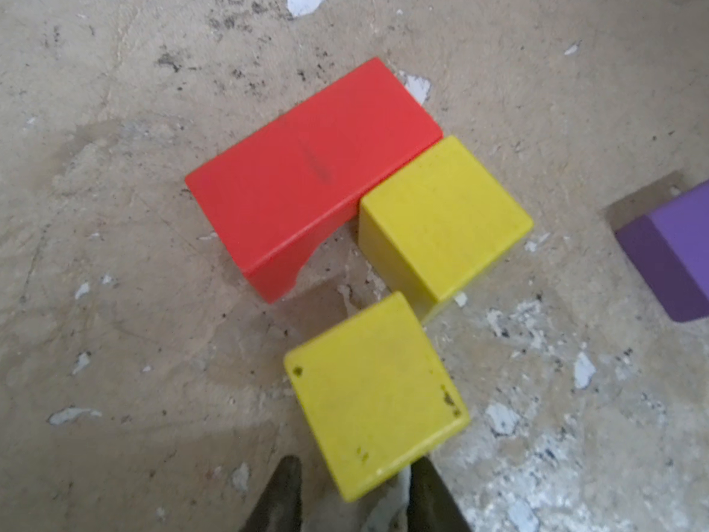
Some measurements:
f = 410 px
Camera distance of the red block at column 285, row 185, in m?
Roughly 0.098 meters
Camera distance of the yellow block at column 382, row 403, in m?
Roughly 0.082 meters
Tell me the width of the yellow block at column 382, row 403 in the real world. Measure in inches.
Roughly 1.1 inches
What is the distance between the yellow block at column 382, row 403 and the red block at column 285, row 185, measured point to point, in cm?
Roughly 5.1 centimeters
